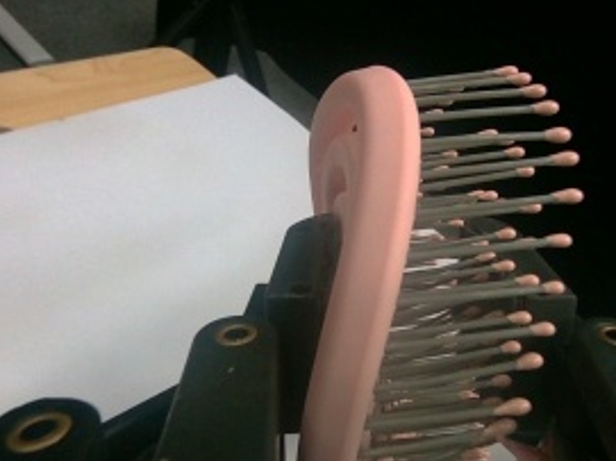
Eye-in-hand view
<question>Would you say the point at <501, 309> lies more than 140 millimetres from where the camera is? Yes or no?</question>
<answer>No.</answer>
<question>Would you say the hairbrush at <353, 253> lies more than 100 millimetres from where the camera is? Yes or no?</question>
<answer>No.</answer>
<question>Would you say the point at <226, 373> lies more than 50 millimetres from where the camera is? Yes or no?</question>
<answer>Yes.</answer>
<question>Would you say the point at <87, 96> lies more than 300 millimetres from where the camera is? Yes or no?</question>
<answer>Yes.</answer>
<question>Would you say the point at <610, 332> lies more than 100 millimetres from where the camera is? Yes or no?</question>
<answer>No.</answer>
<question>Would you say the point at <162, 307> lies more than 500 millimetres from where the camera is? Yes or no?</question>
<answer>No.</answer>
